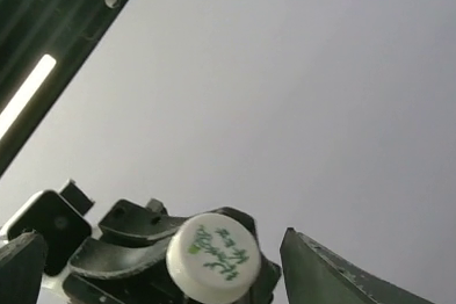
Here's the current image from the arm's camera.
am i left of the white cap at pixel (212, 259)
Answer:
Yes.
